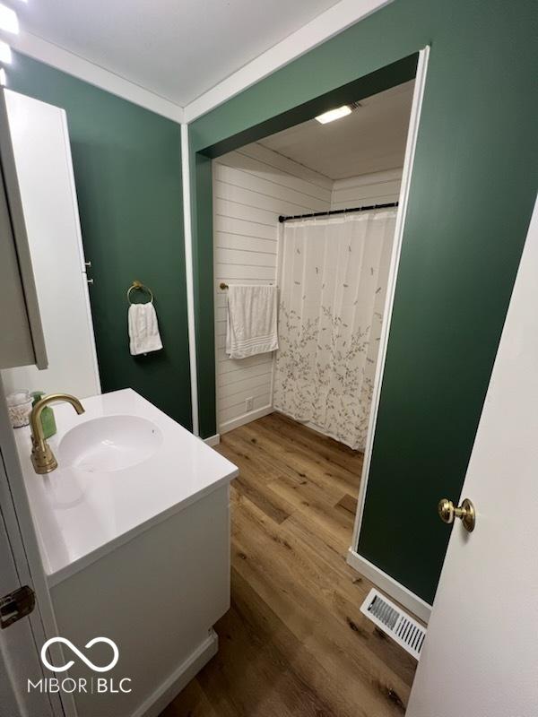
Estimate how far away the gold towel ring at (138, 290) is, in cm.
182.3
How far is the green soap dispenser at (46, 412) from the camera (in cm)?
106.0
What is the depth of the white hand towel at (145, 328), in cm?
186.9
